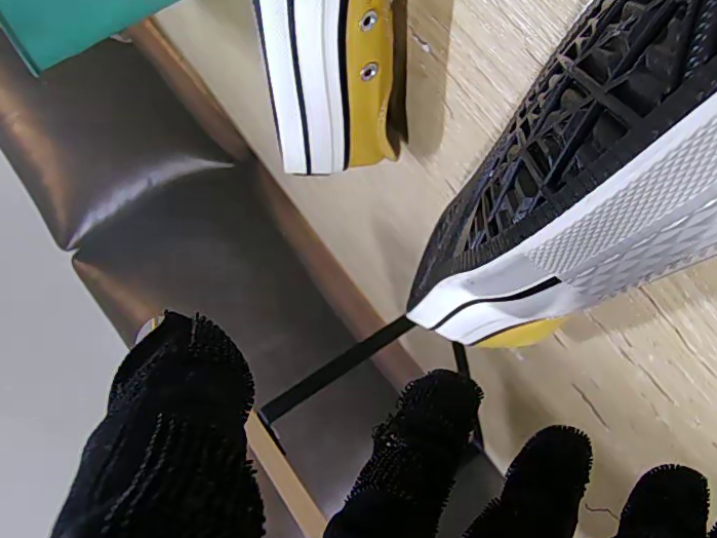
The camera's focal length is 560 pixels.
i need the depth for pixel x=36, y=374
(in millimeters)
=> ~547 mm
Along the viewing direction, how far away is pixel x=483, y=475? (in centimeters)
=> ~47.8 cm
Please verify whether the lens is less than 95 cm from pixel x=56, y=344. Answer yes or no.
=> yes
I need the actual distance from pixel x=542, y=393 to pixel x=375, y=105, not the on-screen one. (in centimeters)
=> ~18.9 cm
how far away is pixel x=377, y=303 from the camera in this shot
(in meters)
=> ~0.546 m
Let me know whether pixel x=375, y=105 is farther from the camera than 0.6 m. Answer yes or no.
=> no
